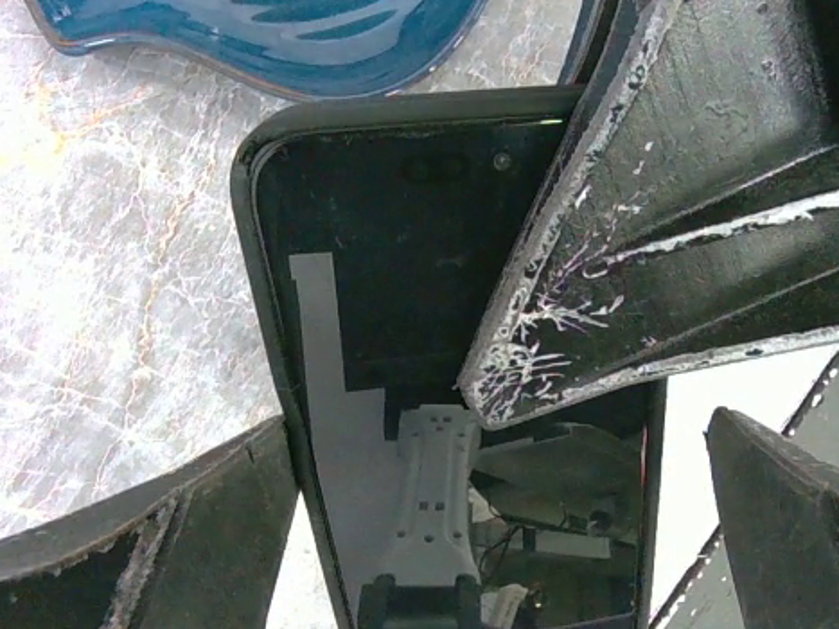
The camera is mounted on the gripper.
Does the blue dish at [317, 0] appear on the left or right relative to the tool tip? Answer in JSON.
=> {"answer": "left"}
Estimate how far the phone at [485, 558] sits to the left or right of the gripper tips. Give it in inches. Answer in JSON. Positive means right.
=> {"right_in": -0.2}
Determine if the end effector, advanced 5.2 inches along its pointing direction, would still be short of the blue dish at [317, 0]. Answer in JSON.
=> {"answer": true}
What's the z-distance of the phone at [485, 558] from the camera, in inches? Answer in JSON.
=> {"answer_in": 6.3}
